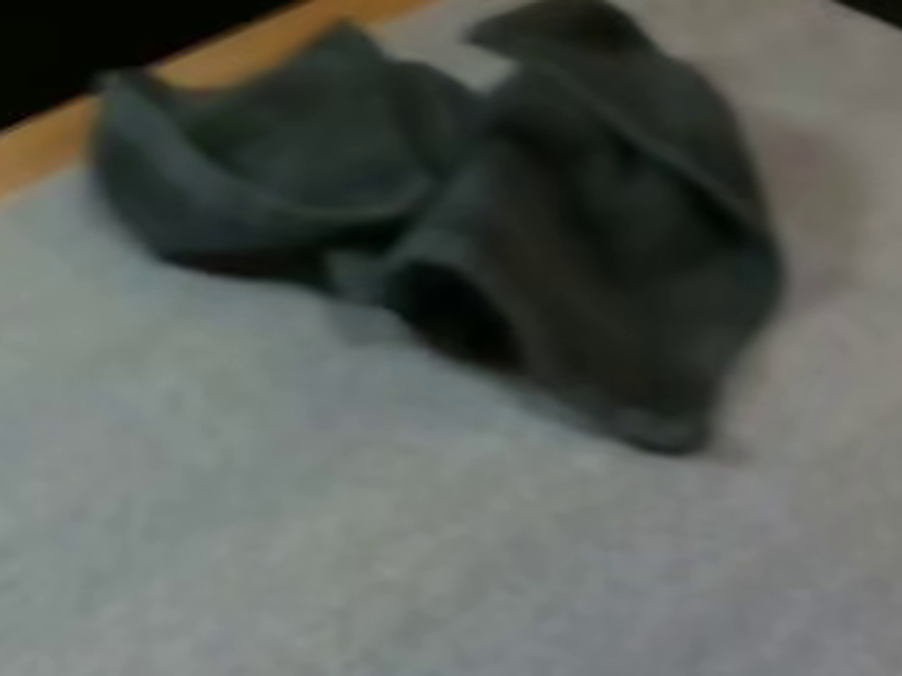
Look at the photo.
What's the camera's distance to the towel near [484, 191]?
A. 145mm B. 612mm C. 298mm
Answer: B
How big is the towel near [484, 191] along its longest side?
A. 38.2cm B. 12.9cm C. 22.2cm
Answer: C
